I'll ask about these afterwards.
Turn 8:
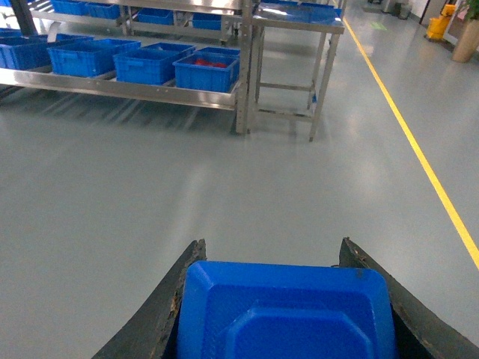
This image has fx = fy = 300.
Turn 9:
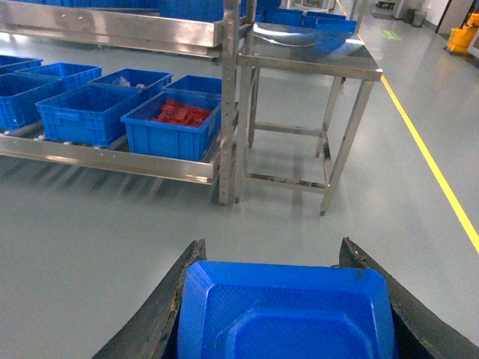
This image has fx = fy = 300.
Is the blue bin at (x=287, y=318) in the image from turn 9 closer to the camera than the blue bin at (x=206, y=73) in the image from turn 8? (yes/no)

yes

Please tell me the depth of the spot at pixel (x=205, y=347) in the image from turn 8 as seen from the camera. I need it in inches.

2.4 inches

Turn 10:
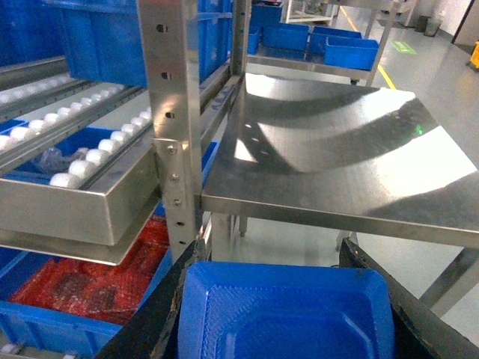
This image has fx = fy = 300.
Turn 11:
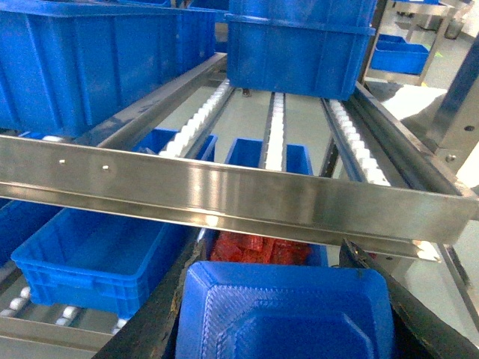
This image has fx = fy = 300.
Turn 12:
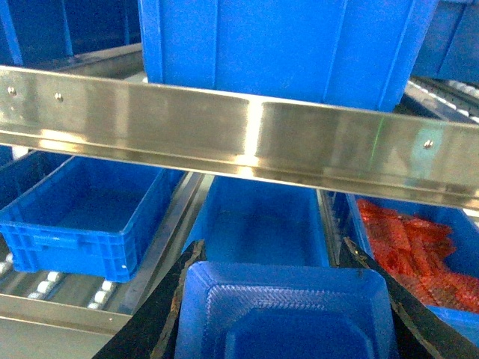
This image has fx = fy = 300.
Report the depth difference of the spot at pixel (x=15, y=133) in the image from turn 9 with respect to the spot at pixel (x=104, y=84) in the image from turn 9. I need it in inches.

-10.6 inches

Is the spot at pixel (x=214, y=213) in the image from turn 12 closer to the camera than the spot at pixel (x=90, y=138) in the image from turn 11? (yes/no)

no

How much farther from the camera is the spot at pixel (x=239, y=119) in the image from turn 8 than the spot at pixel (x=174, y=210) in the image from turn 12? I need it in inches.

44.3 inches

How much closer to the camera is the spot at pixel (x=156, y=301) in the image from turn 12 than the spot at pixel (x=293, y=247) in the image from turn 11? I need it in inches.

34.9 inches

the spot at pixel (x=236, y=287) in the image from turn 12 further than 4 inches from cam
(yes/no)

no

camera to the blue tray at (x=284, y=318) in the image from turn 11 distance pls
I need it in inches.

2.3 inches

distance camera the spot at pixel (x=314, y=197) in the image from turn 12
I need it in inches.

35.4 inches

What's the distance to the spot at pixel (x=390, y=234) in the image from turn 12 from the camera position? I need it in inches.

34.8 inches

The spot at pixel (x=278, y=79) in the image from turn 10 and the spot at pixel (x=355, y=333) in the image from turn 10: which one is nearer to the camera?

the spot at pixel (x=355, y=333) in the image from turn 10

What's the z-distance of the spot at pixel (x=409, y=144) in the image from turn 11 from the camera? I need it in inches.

19.0 inches

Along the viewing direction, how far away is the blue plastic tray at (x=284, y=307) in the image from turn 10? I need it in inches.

2.4 inches

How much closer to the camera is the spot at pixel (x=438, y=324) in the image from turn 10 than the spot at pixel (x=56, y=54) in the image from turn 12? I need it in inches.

13.8 inches

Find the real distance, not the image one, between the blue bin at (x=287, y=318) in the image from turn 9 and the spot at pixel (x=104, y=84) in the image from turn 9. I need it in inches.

72.9 inches

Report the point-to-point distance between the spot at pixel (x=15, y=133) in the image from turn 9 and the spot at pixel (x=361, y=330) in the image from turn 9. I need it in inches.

67.3 inches

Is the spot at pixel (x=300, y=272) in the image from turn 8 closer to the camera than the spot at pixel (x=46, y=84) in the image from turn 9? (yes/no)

yes

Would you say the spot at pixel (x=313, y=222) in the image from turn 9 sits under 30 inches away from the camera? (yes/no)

no

